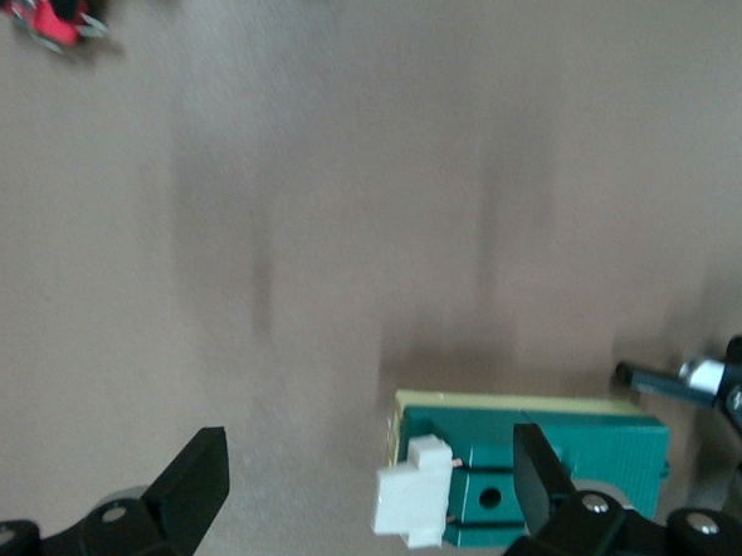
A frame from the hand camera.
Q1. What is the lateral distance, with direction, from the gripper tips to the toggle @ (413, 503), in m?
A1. right: 0.015 m

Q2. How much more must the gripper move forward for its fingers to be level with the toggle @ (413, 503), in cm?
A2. roughly 0.9 cm

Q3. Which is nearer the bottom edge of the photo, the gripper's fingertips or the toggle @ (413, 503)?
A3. the toggle @ (413, 503)

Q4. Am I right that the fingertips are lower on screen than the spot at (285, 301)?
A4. yes

